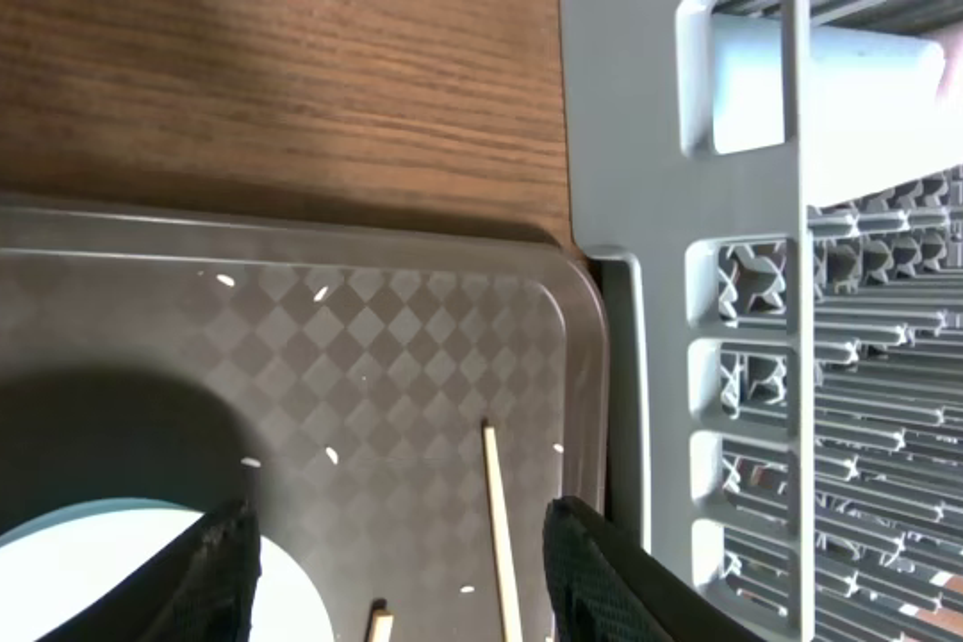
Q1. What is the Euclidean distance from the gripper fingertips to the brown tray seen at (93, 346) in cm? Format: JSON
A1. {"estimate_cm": 12.5}

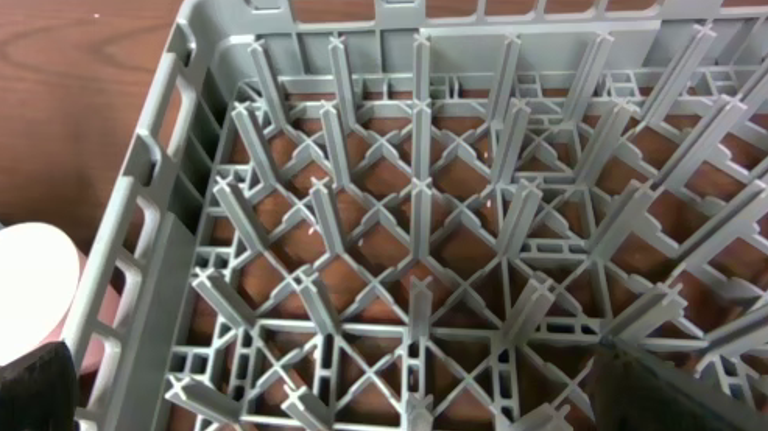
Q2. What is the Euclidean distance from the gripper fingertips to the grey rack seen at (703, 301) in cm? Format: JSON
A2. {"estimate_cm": 28.9}

